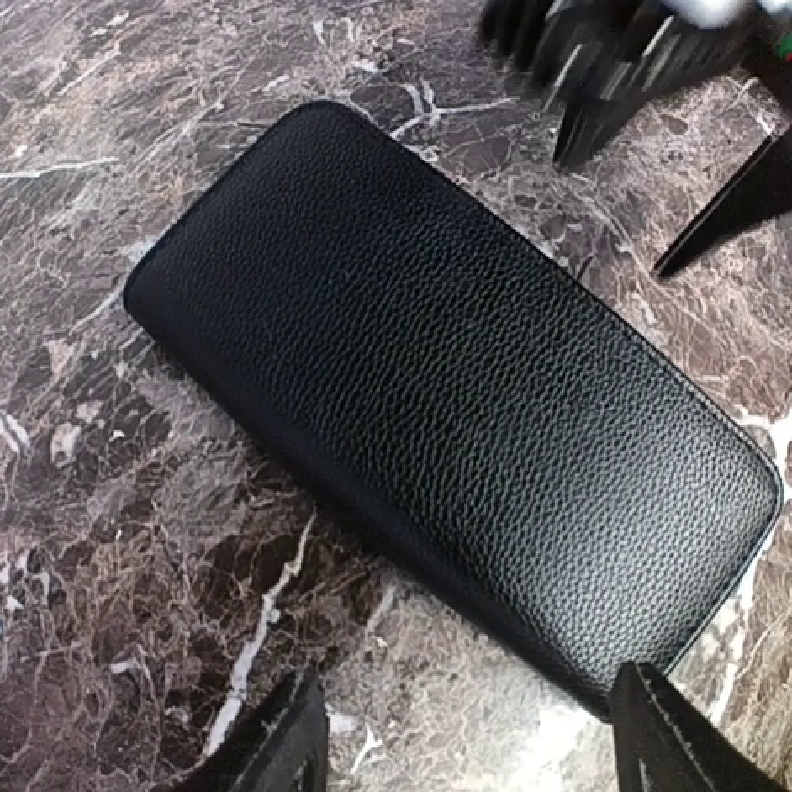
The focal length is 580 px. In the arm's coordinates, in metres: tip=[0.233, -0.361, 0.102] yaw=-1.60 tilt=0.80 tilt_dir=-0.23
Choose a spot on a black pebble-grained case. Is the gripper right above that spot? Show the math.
Black pebble-grained case: pixel (485, 422)
Where the gripper would land: (416, 652)
Offset right in the image ≈ 0.015 m
Offset up in the image ≈ 0.068 m
Image right, in the arm's axes = (cos(yaw), sin(yaw)) = (cos(-1.60), sin(-1.60)) = (-0.029, -1.000)
Image up, in the arm's axes = (-sin(yaw), cos(yaw)) = (1.000, -0.029)
Move = offset right · image right + offset up · image up = 0.015 · (-0.029, -1.000) + 0.068 · (1.000, -0.029) = (0.068, -0.017) m
Goal = tip + move = (0.233, -0.361) + (0.068, -0.017) = (0.301, -0.378) m
Distance to move = √(0.068² + (-0.017)²) = 0.070 m
Lined up (within 0.02 m)? 0.070 ≥ 0.02, so no
